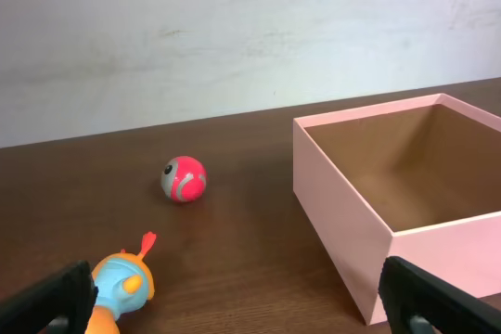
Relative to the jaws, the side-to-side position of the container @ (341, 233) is 9 cm right.
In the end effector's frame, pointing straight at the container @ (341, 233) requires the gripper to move down.
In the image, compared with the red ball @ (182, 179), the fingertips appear lower.
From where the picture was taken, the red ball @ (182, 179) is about 38 cm away.
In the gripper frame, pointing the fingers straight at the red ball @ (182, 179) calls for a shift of 7 cm left and 11 cm down.
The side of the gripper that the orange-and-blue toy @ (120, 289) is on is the left.
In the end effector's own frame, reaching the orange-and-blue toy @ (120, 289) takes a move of 10 cm left, 12 cm down and 10 cm forward.
